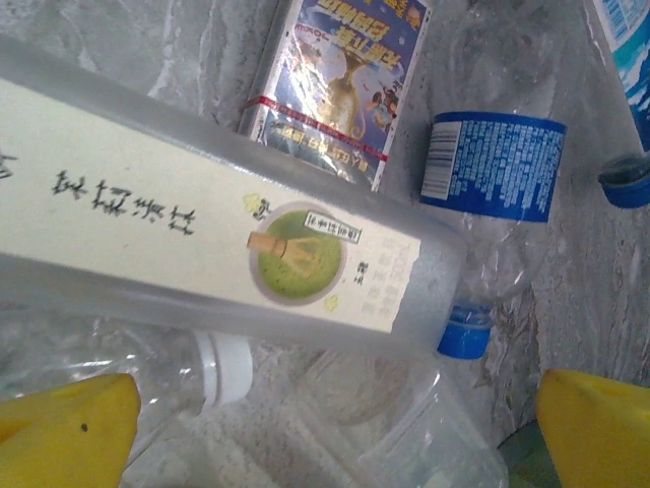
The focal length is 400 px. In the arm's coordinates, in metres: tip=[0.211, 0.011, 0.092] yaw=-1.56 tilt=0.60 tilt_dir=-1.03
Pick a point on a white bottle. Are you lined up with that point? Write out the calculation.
White bottle: pixel (186, 371)
Spot straight below the gripper: (232, 301)
Offset right in the picture ≈ -0.020 m
Offset up in the picture ≈ -0.027 m
Picture right, in the arm's axes = (cos(yaw), sin(yaw)) = (cos(-1.56), sin(-1.56)) = (0.011, -1.000)
Picture up, in the arm's axes = (-sin(yaw), cos(yaw)) = (1.000, 0.011)
Move = offset right × picture right + offset up × picture up = -0.020 × (0.011, -1.000) + (-0.027) × (1.000, 0.011) = (-0.027, 0.020) m
Target = tip + move = (0.211, 0.011) + (-0.027, 0.020) = (0.184, 0.031) m
Length of the move = √((-0.027)² + 0.020²) = 0.034 m
Lined up (within 0.02 m)? 0.034 ≥ 0.02, so no
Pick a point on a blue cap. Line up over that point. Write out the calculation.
Blue cap: pixel (624, 180)
Spot straight below the gripper: (232, 301)
Offset right in the picture ≈ 0.230 m
Offset up in the picture ≈ 0.050 m
Picture right, in the arm's axes = (cos(yaw), sin(yaw)) = (cos(-1.56), sin(-1.56)) = (0.011, -1.000)
Picture up, in the arm's axes = (-sin(yaw), cos(yaw)) = (1.000, 0.011)
Move = offset right × picture right + offset up × picture up = 0.230 × (0.011, -1.000) + 0.050 × (1.000, 0.011) = (0.053, -0.229) m
Target = tip + move = (0.211, 0.011) + (0.053, -0.229) = (0.264, -0.218) m
Length of the move = √(0.053² + (-0.229)²) = 0.235 m
Already lined up (within 0.02 m)? 0.235 ≥ 0.02, so no
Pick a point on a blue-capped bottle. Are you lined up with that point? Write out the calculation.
Blue-capped bottle: pixel (506, 75)
Spot straight below the gripper: (232, 301)
Offset right in the picture ≈ 0.158 m
Offset up in the picture ≈ 0.107 m
Picture right, in the arm's axes = (cos(yaw), sin(yaw)) = (cos(-1.56), sin(-1.56)) = (0.011, -1.000)
Picture up, in the arm's axes = (-sin(yaw), cos(yaw)) = (1.000, 0.011)
Move = offset right × picture right + offset up × picture up = 0.158 × (0.011, -1.000) + 0.107 × (1.000, 0.011) = (0.109, -0.157) m
Target = tip + move = (0.211, 0.011) + (0.109, -0.157) = (0.320, -0.146) m
Length of the move = √(0.109² + (-0.157)²) = 0.191 m
Lined up (within 0.02 m)? 0.191 ≥ 0.02, so no
